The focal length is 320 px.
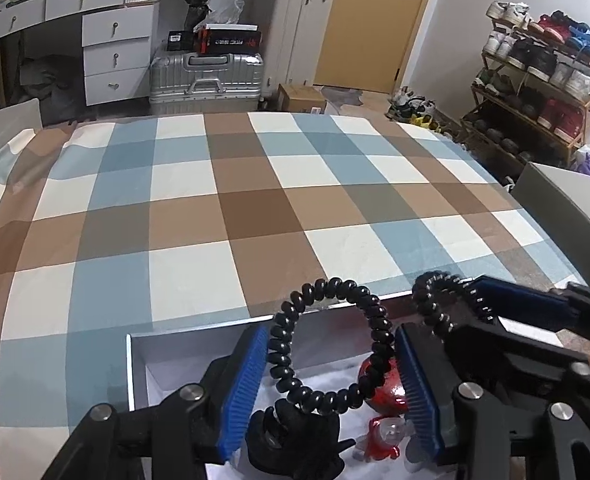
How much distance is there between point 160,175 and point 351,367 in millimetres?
253

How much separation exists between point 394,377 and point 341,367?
0.113 ft

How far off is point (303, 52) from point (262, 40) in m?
0.21

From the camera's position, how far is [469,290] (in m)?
0.13

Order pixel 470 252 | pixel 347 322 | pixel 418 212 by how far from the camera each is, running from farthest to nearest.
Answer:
pixel 418 212
pixel 470 252
pixel 347 322

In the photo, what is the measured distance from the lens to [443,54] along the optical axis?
180.8 cm

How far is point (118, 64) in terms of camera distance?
116.3 cm

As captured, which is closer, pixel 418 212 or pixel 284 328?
pixel 284 328

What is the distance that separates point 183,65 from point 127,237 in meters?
1.14

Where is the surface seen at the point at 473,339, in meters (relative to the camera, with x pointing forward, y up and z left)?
(0.092, -0.033, -0.059)

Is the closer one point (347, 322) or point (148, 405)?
point (148, 405)

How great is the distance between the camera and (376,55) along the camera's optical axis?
199.1cm

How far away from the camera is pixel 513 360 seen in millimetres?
80

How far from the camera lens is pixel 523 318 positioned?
0.12 metres

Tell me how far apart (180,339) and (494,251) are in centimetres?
31.4

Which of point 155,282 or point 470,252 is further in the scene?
point 470,252

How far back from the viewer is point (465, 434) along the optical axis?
57mm

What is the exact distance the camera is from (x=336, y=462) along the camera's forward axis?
0.12 meters

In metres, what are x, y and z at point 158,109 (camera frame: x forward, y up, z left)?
(1.169, 0.539, 0.579)

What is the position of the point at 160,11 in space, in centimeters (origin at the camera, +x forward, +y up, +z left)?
(132.1, 124.9, 78.1)

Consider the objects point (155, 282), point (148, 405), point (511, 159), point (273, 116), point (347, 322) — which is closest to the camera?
point (148, 405)

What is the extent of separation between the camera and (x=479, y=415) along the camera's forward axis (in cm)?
5.8

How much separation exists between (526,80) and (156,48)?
1.81 metres
